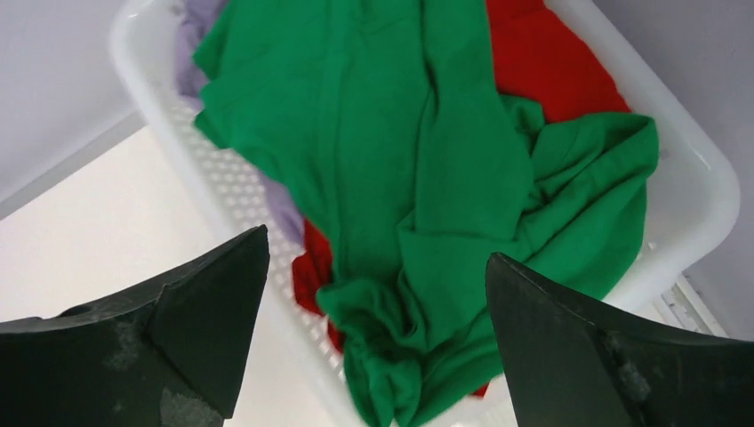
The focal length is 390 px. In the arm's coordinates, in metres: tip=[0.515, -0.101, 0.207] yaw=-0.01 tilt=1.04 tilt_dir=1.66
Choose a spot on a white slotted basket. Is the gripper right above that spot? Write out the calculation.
White slotted basket: at (694, 195)
Going straight down, the gripper lands at: (392, 263)
Error right in the image ≈ 0.174 m
Error up in the image ≈ 0.041 m
Image right, in the arm's axes = (cos(yaw), sin(yaw)) = (cos(-0.01), sin(-0.01)) = (1.000, -0.010)
Image up, in the arm's axes = (-sin(yaw), cos(yaw)) = (0.010, 1.000)
Move = error right × image right + error up × image up = 0.174 × (1.000, -0.010) + 0.041 × (0.010, 1.000) = (0.174, 0.039) m
New position = tip + move = (0.515, -0.101) + (0.174, 0.039) = (0.689, -0.062) m
Length of the move = √(0.174² + 0.039²) = 0.178 m
Lined up (within 0.02 m)? 0.178 ≥ 0.02, so no
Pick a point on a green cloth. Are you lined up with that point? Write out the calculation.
Green cloth: at (425, 166)
Going straight down, the gripper lands at: (392, 263)
Error right in the image ≈ 0.020 m
Error up in the image ≈ 0.050 m
Image right, in the arm's axes = (cos(yaw), sin(yaw)) = (cos(-0.01), sin(-0.01)) = (1.000, -0.010)
Image up, in the arm's axes = (-sin(yaw), cos(yaw)) = (0.010, 1.000)
Move = error right × image right + error up × image up = 0.020 × (1.000, -0.010) + 0.050 × (0.010, 1.000) = (0.021, 0.050) m
New position = tip + move = (0.515, -0.101) + (0.021, 0.050) = (0.536, -0.051) m
Length of the move = √(0.021² + 0.050²) = 0.054 m
Lined up (within 0.02 m)? 0.054 ≥ 0.02, so no
